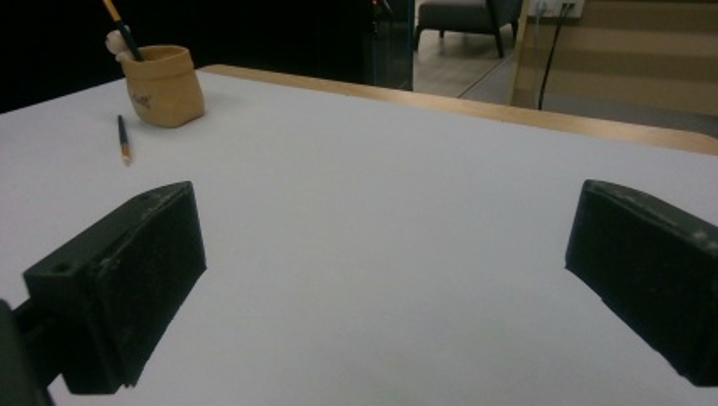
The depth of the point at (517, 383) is 0.165 meters.
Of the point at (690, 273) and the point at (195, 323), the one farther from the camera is the point at (195, 323).
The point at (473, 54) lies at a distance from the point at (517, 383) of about 3.551 meters.
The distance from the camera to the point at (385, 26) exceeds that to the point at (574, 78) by 0.437 meters.
